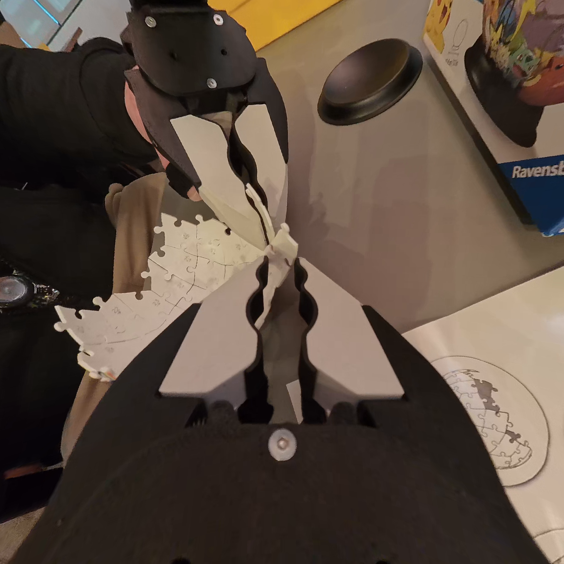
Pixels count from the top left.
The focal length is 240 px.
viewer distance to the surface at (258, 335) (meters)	0.080
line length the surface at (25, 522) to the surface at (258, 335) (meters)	2.057
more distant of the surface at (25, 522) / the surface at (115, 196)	surface at (25, 522)
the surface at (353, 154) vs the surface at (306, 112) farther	surface at (306, 112)
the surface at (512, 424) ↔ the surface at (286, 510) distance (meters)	0.119
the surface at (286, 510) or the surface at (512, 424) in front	surface at (286, 510)
